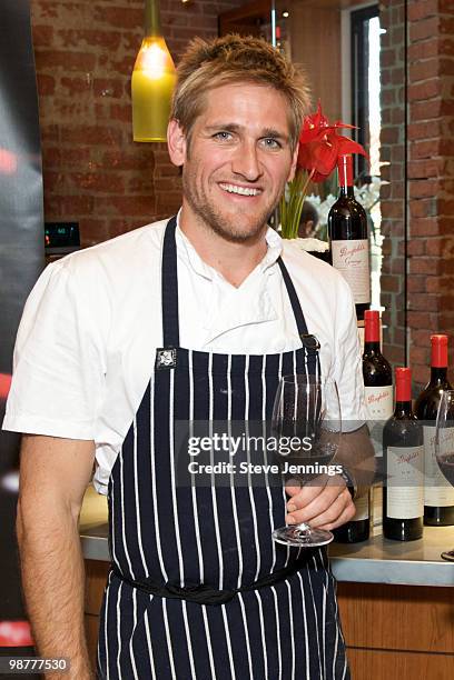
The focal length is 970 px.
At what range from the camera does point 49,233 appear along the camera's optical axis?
13.1ft

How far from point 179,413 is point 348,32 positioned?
442 centimetres

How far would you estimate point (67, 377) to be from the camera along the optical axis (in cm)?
149

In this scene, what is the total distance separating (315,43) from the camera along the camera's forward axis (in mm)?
5535

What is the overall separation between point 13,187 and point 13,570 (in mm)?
797

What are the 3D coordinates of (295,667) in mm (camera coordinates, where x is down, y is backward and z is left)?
(546, -1611, -114)

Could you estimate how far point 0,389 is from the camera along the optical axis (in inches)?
77.4

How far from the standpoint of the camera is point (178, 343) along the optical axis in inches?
61.4

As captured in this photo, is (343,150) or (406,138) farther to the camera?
(406,138)

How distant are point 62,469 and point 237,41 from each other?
0.76m

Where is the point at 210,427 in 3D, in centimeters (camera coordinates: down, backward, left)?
(14, -155, 3)

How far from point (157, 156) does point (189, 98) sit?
448cm

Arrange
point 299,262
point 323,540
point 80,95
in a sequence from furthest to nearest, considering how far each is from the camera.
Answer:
point 80,95 → point 299,262 → point 323,540

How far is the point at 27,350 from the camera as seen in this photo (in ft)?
4.92

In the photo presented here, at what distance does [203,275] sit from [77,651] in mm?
641

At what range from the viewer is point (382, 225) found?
489 cm

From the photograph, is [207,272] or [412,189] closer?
[207,272]

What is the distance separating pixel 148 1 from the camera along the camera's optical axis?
3156mm

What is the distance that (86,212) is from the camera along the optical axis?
14.6 feet

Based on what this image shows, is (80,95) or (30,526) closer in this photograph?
(30,526)

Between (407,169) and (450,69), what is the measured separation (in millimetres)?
503

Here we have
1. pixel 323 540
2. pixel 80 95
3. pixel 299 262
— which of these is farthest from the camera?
pixel 80 95

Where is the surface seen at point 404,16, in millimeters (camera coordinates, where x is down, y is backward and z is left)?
(-1572, -4691, -860)
